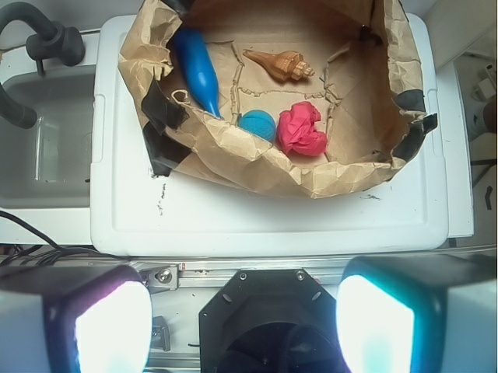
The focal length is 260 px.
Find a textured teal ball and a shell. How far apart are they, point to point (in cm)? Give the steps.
Textured teal ball: pixel (257, 124), depth ≈ 26.4 cm
Shell: pixel (280, 63), depth ≈ 28.8 cm
Offset across the image ≈ 8.2 cm
Depth offset = 28.8 − 26.4 = 2.4 cm
Total distance = √(offset across the image² + depth offset²) = √(8.2² + 2.4²) = 8.5 cm
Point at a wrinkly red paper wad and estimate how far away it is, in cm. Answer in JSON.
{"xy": [302, 129], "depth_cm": 25.5}
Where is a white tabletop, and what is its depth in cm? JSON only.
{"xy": [265, 218], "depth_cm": 28.3}
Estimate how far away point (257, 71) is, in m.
0.30
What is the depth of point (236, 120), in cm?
29.4
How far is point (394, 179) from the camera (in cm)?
28.6
